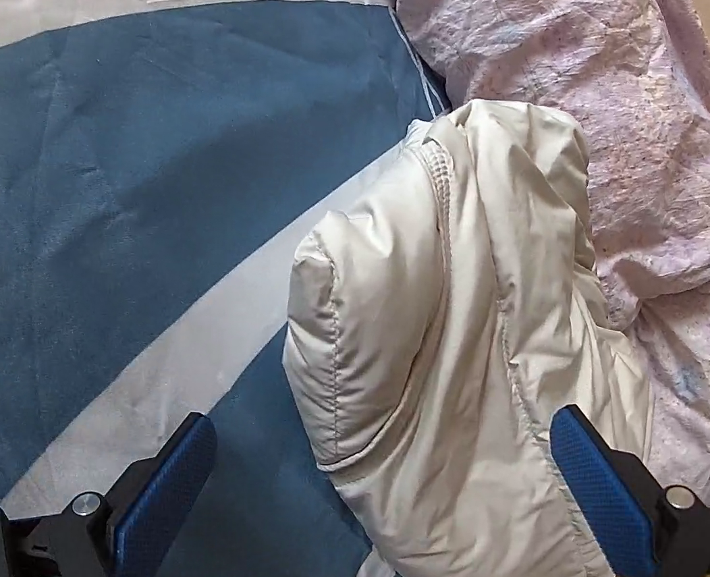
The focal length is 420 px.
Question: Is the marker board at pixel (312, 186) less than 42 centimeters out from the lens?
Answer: I can't find the marker board in this picture.

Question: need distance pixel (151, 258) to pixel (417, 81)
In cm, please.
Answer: 25.5 centimeters

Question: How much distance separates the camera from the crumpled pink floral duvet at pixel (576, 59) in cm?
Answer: 26.0 centimeters

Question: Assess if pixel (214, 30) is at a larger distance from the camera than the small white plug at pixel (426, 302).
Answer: The camera can't see the small white plug from here.

